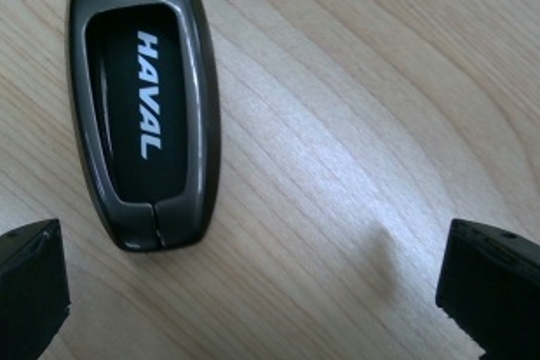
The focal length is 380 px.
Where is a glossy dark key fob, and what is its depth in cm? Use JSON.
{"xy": [141, 61], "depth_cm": 11.0}
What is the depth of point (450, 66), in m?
0.12
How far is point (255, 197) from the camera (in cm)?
11.5
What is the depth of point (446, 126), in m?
0.11
